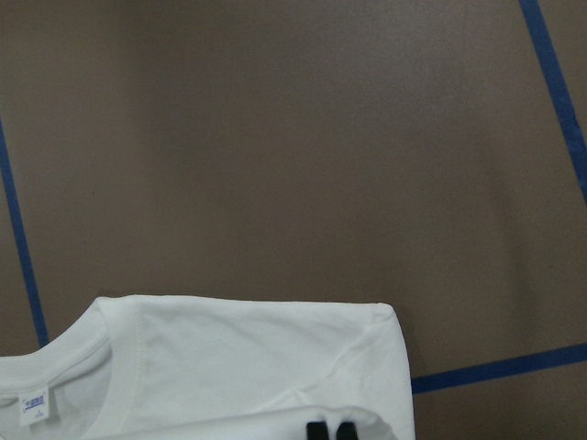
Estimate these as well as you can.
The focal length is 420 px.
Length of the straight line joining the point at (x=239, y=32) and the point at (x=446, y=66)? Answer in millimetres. 143 millimetres
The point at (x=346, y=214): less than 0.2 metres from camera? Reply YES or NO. NO
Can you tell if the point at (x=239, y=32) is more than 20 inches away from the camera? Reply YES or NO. NO
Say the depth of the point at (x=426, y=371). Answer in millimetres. 265 millimetres
